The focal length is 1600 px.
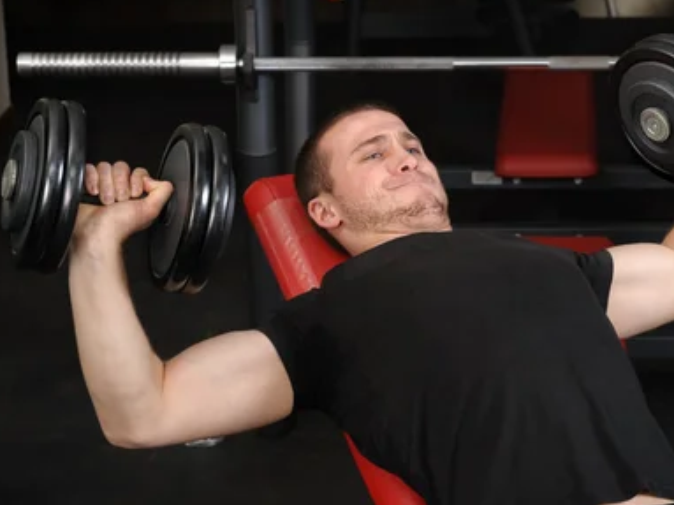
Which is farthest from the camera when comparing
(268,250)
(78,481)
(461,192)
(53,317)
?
(461,192)

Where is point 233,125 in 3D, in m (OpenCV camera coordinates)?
(-0.32, -0.40, 5.02)

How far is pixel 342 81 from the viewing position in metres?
5.41

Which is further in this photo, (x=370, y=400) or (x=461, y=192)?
(x=461, y=192)

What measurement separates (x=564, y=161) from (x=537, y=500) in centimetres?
145

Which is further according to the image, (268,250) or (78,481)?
(78,481)

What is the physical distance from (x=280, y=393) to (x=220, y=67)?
0.74 metres

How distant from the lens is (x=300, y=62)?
2355mm

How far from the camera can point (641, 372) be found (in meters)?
3.14

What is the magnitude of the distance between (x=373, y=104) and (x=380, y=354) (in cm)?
45

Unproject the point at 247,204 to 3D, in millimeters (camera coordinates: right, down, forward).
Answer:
(-123, -65, 2200)

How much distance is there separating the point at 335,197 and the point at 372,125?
10 cm

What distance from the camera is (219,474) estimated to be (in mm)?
2795

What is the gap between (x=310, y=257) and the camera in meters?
2.06

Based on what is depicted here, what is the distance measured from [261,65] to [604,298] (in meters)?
0.75

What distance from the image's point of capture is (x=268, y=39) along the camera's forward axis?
260cm

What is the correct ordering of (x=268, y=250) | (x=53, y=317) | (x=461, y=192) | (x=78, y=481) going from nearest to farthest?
(x=268, y=250) → (x=78, y=481) → (x=53, y=317) → (x=461, y=192)

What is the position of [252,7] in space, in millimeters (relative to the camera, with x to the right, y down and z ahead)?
(-128, -371, 2432)

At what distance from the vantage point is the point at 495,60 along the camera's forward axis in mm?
2328

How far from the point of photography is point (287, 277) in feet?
6.74

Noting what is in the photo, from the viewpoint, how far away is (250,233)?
2.68m

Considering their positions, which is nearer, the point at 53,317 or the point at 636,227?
the point at 636,227

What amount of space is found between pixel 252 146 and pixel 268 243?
48cm
